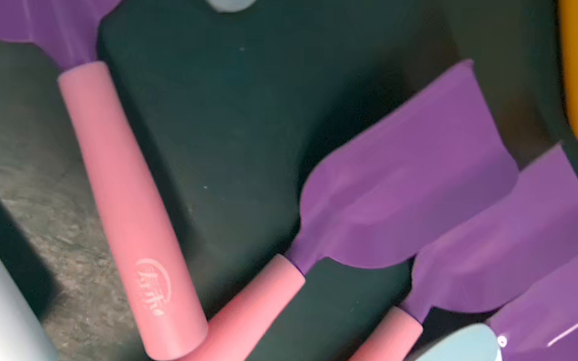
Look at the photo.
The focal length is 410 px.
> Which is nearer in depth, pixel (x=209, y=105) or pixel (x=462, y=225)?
Pixel (x=209, y=105)
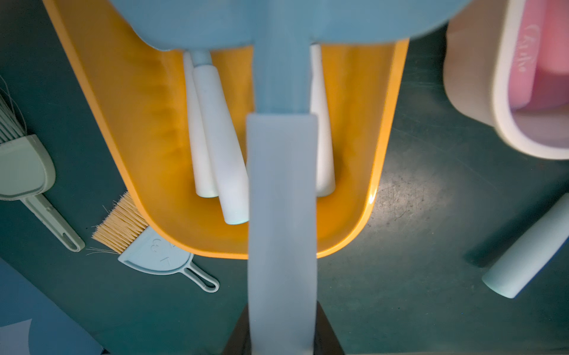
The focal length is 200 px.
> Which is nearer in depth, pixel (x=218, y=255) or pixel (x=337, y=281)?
Pixel (x=218, y=255)
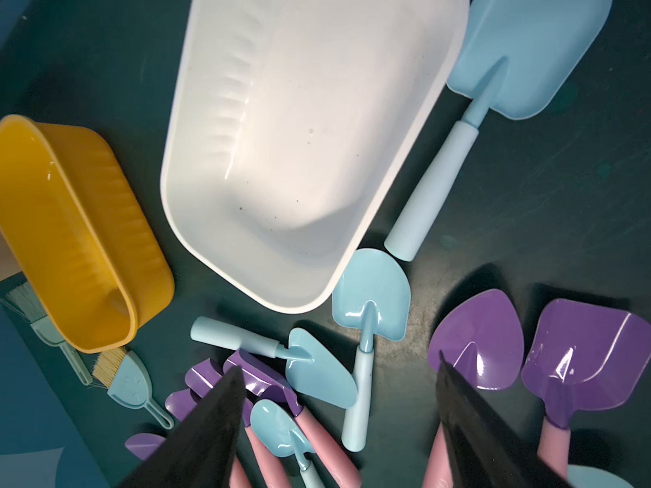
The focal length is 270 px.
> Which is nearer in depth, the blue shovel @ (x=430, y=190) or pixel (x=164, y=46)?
The blue shovel @ (x=430, y=190)
